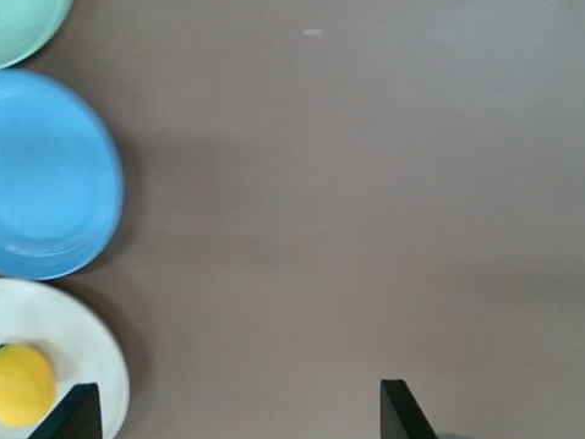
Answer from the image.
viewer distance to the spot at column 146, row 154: 43.7 centimetres
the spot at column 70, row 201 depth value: 45.1 centimetres
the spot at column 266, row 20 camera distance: 40.0 centimetres
